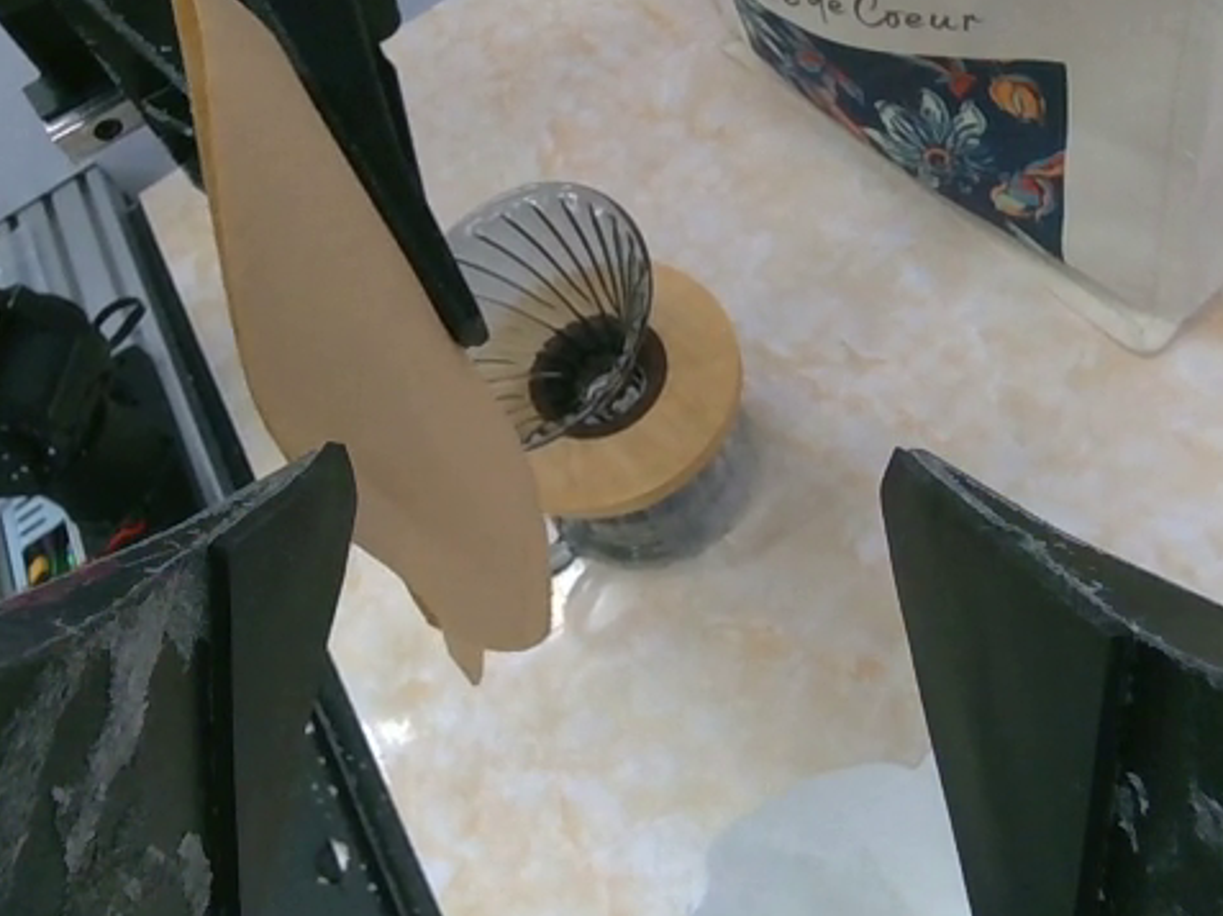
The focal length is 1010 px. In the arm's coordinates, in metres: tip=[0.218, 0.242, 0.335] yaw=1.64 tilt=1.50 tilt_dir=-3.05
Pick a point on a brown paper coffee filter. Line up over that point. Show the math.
Brown paper coffee filter: pixel (349, 355)
Spot straight below the gripper: (811, 842)
Offset right in the image ≈ -0.044 m
Offset up in the image ≈ 0.024 m
Image right, in the arm's axes = (cos(yaw), sin(yaw)) = (cos(1.64), sin(1.64)) = (-0.069, 0.998)
Image up, in the arm's axes = (-sin(yaw), cos(yaw)) = (-0.998, -0.069)
Move = offset right × image right + offset up × image up = -0.044 × (-0.069, 0.998) + 0.024 × (-0.998, -0.069) = (-0.021, -0.046) m
Goal = tip + move = (0.218, 0.242) + (-0.021, -0.046) = (0.197, 0.196) m
Length of the move = √((-0.021)² + (-0.046)²) = 0.051 m
Already lined up (within 0.02 m)? 0.051 ≥ 0.02, so no
